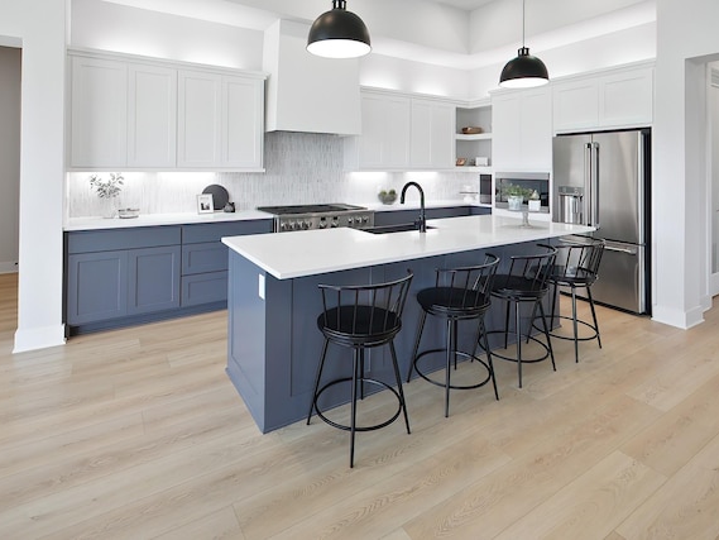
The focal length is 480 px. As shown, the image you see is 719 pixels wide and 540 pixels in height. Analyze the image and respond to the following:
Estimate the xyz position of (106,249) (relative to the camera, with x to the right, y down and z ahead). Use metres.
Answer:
(-2.16, -0.17, 4.06)

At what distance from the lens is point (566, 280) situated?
11.9 ft

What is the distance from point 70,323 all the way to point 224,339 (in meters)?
1.28

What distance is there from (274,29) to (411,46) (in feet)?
6.20

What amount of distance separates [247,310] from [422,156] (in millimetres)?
4372

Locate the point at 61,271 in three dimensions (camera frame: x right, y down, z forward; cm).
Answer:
(-239, 1, 380)

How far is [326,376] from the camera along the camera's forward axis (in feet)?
9.20

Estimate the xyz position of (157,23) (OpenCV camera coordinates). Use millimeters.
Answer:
(-1999, -2434, 4705)

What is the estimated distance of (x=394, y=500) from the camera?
2061 mm

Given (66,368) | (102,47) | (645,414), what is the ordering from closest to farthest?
(645,414) < (66,368) < (102,47)

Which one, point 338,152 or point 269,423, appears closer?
point 269,423

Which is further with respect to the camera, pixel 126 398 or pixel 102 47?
pixel 102 47

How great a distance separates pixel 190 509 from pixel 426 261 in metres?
1.98

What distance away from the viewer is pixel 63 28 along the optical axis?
3.66 m

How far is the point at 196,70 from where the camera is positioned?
462 centimetres

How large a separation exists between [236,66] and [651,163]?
4289 mm

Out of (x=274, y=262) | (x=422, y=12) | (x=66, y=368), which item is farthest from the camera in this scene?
(x=422, y=12)

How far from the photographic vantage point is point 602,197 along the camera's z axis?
489cm

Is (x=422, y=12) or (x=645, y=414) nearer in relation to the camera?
(x=645, y=414)

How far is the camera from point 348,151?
6.07m

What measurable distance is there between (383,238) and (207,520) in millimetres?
1940

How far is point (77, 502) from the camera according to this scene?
200 cm

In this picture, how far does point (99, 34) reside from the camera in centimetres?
444
